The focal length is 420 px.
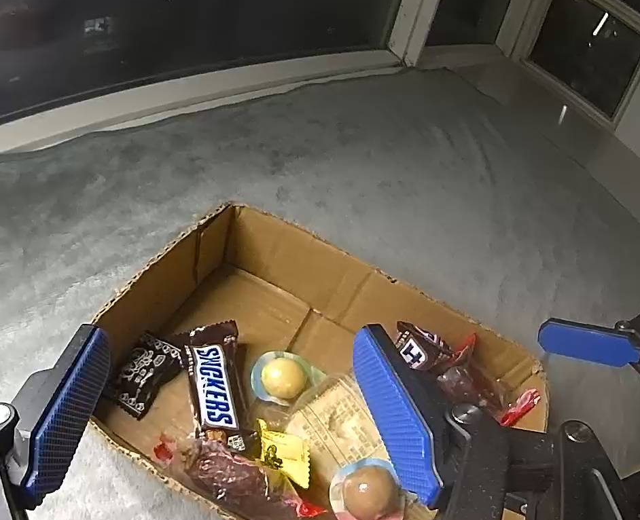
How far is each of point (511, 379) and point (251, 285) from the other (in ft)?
0.671

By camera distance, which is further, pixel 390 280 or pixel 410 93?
pixel 410 93

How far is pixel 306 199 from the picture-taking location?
1.294ft

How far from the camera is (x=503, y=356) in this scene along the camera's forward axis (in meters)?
0.267

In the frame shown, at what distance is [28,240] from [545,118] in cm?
100.2

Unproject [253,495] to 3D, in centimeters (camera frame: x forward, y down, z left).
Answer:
(17.2, 11.1, 2.5)

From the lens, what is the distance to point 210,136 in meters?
0.421

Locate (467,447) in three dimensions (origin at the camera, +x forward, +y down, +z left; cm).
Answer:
(7.6, 3.8, -3.2)

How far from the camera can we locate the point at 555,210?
0.539 meters

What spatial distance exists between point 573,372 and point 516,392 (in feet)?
0.453

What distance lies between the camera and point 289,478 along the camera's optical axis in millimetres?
194

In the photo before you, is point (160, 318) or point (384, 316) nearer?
point (160, 318)

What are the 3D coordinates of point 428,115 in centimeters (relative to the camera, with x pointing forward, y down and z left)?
(61.4, -21.8, -17.7)

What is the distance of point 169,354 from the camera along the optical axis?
0.767ft

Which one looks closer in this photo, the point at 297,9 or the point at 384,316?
the point at 384,316

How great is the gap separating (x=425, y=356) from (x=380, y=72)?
1.930 feet

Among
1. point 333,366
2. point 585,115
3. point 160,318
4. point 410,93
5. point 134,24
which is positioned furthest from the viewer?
point 585,115

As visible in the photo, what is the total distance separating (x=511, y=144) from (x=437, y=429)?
0.680 m

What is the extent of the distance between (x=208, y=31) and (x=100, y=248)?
31.1 cm

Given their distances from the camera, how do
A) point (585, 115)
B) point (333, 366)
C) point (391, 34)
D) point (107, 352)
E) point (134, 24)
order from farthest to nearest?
point (585, 115), point (391, 34), point (134, 24), point (333, 366), point (107, 352)

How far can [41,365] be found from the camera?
0.705ft

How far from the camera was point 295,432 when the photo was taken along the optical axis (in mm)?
211

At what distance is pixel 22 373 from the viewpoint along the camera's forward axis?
8.12 inches
